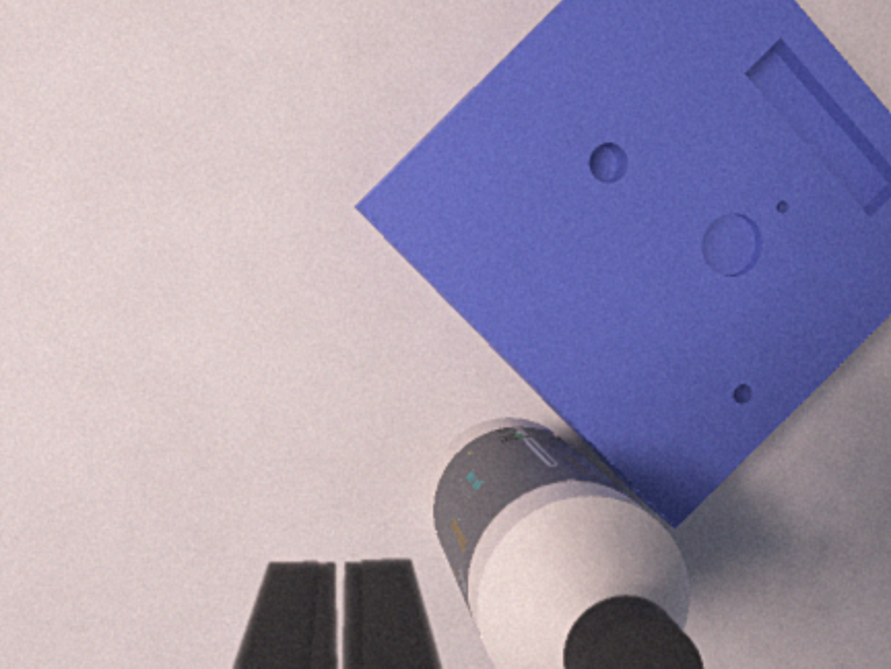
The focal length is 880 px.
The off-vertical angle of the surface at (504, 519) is 1 degree.
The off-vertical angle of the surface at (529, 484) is 0 degrees.
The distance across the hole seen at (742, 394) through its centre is 0.7 cm.
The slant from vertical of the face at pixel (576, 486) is 0 degrees.
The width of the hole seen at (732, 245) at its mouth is 2.2 cm.
